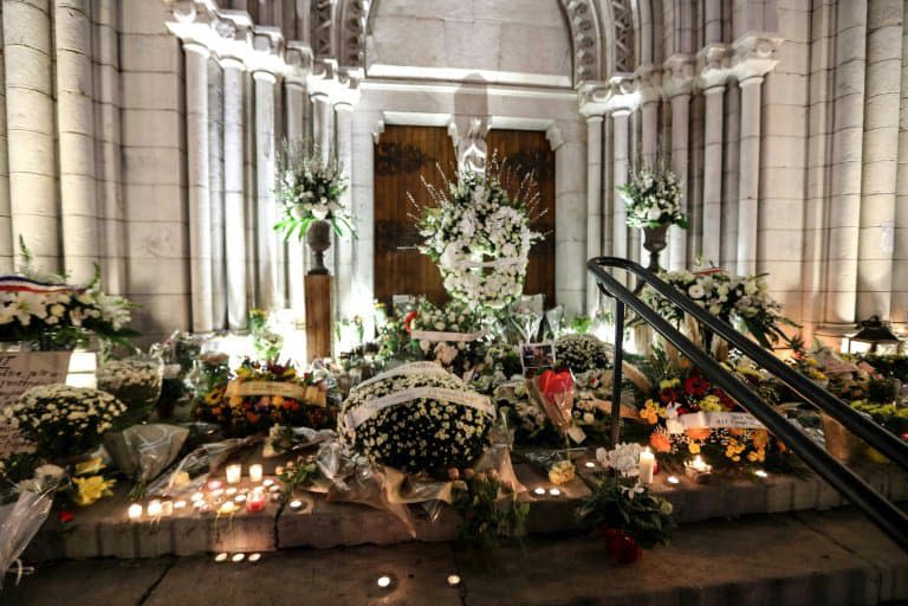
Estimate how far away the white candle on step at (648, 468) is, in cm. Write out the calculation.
Edges: (647, 447), (647, 484)
Real size ≈ 18.1 cm
Size in pixels = 484 - 447 = 37 px
Focal length ≈ 470 px
Depth = focal length · real size / size in pixels = 470 · 18.1 / 37 = 229.9 cm
